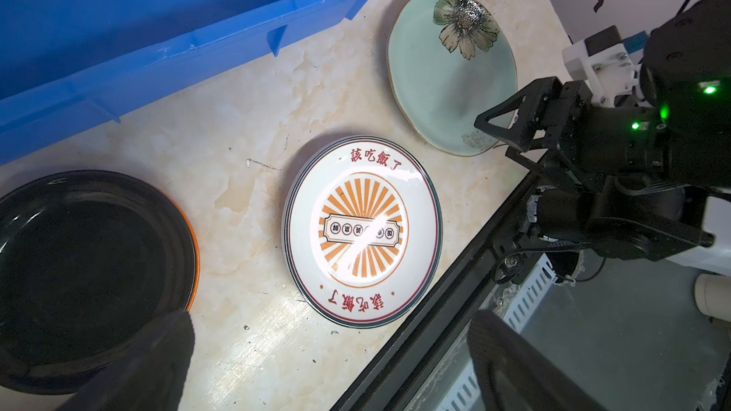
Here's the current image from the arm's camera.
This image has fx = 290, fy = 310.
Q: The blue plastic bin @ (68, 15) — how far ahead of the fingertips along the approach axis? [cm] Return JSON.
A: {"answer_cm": 21.4}
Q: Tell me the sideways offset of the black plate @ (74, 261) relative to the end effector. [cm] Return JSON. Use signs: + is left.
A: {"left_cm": 19.7}
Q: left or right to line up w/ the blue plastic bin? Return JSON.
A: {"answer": "left"}
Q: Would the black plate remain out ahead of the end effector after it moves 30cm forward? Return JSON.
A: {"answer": false}
